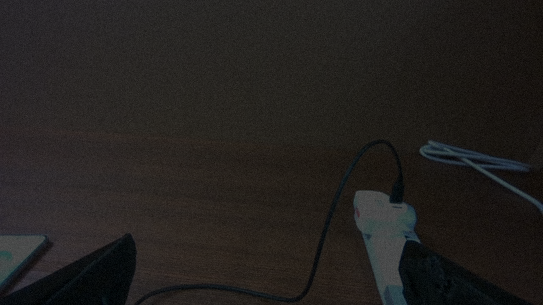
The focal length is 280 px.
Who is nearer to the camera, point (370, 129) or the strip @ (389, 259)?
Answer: the strip @ (389, 259)
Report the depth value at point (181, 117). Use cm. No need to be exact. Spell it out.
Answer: sixty-two centimetres
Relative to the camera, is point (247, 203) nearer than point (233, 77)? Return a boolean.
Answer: true
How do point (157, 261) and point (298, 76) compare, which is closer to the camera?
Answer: point (157, 261)
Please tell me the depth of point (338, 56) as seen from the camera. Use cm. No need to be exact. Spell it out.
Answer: fifty-four centimetres
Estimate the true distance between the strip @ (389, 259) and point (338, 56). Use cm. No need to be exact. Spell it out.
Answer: thirty-nine centimetres
